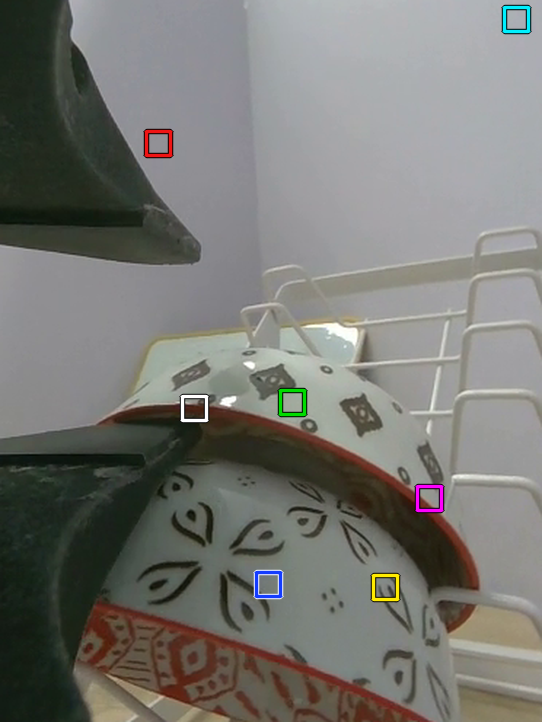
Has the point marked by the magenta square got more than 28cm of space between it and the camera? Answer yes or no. No.
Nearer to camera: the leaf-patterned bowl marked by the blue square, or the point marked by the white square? The leaf-patterned bowl marked by the blue square.
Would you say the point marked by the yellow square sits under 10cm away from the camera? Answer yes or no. No.
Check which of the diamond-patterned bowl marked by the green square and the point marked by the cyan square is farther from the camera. The point marked by the cyan square.
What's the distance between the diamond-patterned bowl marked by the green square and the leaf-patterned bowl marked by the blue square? 4.0cm.
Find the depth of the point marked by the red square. 72.7cm.
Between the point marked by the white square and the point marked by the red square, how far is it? 67.6cm.
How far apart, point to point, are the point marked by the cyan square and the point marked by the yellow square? 36.7cm.
